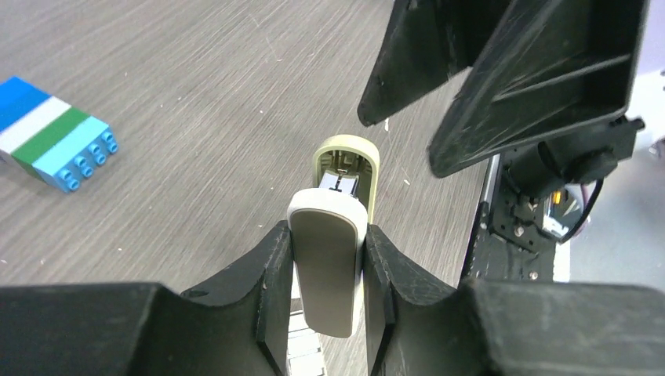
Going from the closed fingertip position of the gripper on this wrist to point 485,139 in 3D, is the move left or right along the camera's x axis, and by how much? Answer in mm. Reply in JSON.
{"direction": "right", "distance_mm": 66}

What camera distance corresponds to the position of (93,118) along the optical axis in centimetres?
30.4

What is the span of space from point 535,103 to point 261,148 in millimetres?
291

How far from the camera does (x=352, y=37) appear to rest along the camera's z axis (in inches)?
20.56

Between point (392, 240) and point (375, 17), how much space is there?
39.5 cm

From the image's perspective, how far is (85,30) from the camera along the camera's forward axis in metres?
0.387

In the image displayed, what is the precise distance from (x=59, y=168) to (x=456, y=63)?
313mm

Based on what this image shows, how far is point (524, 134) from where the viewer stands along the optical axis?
0.141m

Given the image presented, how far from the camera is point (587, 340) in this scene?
31 mm

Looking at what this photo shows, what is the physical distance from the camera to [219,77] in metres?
0.409

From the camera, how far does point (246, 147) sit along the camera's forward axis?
374 millimetres

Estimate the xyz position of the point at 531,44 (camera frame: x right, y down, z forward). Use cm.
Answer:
(7.2, -5.2, 12.2)

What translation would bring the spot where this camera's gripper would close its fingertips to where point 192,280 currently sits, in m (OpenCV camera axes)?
(-0.119, 0.061, 0.145)

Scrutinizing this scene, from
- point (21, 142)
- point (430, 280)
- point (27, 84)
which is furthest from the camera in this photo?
point (27, 84)

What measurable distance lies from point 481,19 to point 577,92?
6.6 cm

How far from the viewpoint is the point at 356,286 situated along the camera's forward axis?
0.468 ft

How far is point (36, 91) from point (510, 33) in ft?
1.241

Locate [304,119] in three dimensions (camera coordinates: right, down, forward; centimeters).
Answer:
(-3.4, -8.5, 41.6)

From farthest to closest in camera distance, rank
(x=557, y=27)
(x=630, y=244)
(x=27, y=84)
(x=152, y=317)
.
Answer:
1. (x=630, y=244)
2. (x=27, y=84)
3. (x=557, y=27)
4. (x=152, y=317)

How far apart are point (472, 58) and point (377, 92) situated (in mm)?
63

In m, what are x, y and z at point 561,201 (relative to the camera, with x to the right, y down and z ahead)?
(0.318, 0.018, 0.467)

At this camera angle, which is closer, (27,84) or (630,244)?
(27,84)

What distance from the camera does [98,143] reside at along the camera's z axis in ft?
0.992

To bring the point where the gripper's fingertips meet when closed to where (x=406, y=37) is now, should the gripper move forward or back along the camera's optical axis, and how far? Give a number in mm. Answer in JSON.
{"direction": "forward", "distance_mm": 27}

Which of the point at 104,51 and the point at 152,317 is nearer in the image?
the point at 152,317

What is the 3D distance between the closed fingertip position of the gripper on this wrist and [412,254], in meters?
0.244

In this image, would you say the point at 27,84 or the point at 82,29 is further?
the point at 82,29
